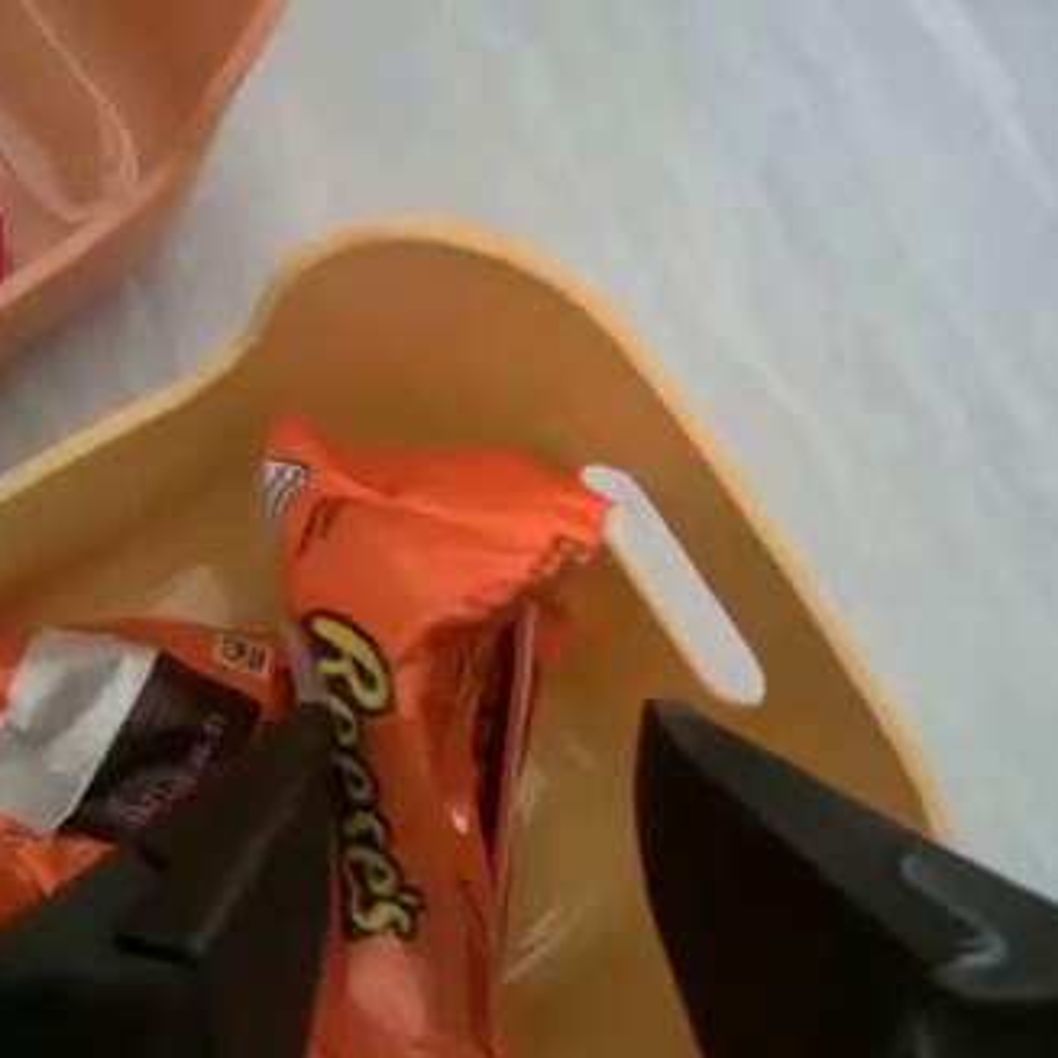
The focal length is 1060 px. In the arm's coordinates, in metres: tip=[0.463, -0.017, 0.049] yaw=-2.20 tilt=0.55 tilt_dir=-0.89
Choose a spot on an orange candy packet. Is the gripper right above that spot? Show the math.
Orange candy packet: at (402, 700)
Spot straight below the gripper: (418, 762)
Gap right in the image ≈ -0.012 m
Gap up in the image ≈ 0.006 m
Image right, in the arm's axes = (cos(yaw), sin(yaw)) = (cos(-2.20), sin(-2.20)) = (-0.589, -0.808)
Image up, in the arm's axes = (-sin(yaw), cos(yaw)) = (0.808, -0.589)
Move = gap right × image right + gap up × image up = -0.012 × (-0.589, -0.808) + 0.006 × (0.808, -0.589) = (0.012, 0.006) m
Target = tip + move = (0.463, -0.017) + (0.012, 0.006) = (0.475, -0.011) m
Distance to move = √(0.012² + 0.006²) = 0.013 m
Lined up (within 0.02 m)? 0.013 < 0.02, so yes
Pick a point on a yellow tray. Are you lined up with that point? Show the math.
Yellow tray: at (438, 263)
Spot straight below the gripper: (418, 762)
Gap right in the image ≈ -0.008 m
Gap up in the image ≈ 0.051 m
Image right, in the arm's axes = (cos(yaw), sin(yaw)) = (cos(-2.20), sin(-2.20)) = (-0.589, -0.808)
Image up, in the arm's axes = (-sin(yaw), cos(yaw)) = (0.808, -0.589)
Move = gap right × image right + gap up × image up = -0.008 × (-0.589, -0.808) + 0.051 × (0.808, -0.589) = (0.046, -0.024) m
Target = tip + move = (0.463, -0.017) + (0.046, -0.024) = (0.509, -0.041) m
Distance to move = √(0.046² + (-0.024)²) = 0.052 m
Lined up (within 0.02 m)? 0.052 ≥ 0.02, so no
